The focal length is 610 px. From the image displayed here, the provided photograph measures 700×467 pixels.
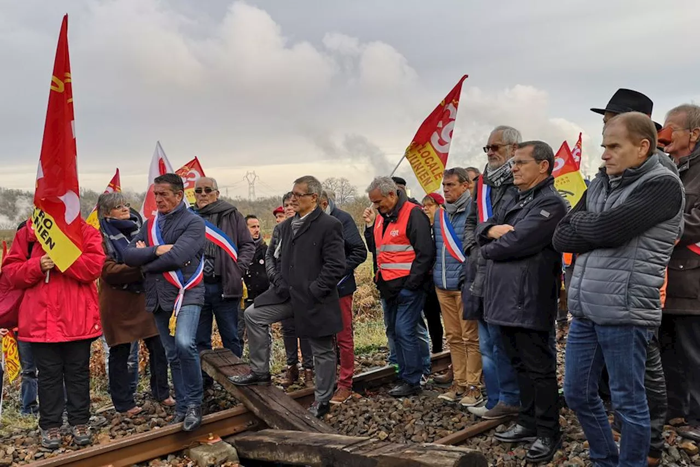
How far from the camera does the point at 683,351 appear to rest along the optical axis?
480cm

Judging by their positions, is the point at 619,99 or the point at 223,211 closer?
the point at 619,99

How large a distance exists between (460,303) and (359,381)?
157 centimetres

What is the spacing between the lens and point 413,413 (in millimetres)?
6121

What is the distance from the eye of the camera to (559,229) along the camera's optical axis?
3.97 metres

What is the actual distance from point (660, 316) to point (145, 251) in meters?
4.27

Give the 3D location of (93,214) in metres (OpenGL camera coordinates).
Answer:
(-3.33, 0.24, -7.97)

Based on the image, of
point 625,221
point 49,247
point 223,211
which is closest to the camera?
point 625,221

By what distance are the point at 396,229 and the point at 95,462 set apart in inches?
143

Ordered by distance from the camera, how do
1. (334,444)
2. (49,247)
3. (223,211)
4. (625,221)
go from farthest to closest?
(223,211) > (49,247) > (334,444) > (625,221)

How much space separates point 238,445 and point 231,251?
2383mm

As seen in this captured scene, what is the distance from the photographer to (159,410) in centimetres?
641

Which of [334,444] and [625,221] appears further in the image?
[334,444]

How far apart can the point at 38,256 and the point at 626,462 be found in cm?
511

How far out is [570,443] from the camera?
4910mm

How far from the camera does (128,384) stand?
6.46m

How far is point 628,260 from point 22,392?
658 centimetres

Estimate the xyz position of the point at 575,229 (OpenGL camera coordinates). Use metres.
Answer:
(1.40, 0.02, -3.81)

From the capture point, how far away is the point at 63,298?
18.4 feet

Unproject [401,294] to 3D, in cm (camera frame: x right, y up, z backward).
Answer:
(56, -67, -671)

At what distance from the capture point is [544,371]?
472 cm

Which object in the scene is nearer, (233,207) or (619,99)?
(619,99)

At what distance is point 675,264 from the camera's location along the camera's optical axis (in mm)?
4582
